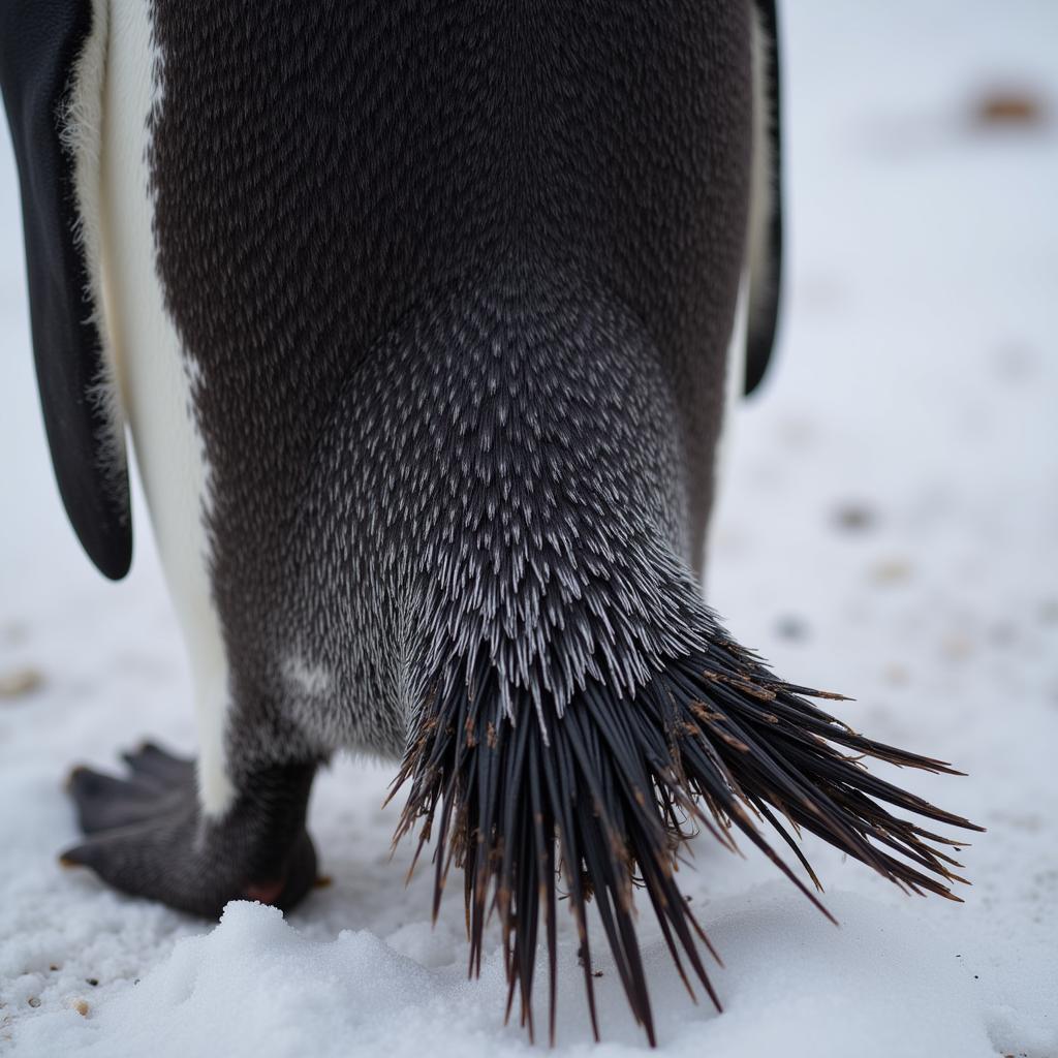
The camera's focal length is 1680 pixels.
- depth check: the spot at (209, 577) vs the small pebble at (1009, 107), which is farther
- The small pebble at (1009, 107) lies farther out.
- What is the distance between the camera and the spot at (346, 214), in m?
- Close to 0.286 m.
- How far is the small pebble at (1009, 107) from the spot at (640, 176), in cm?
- Roughly 71.7 cm.
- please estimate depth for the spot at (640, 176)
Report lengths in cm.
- Its depth is about 29.8 cm.
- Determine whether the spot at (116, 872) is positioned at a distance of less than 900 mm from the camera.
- Yes.
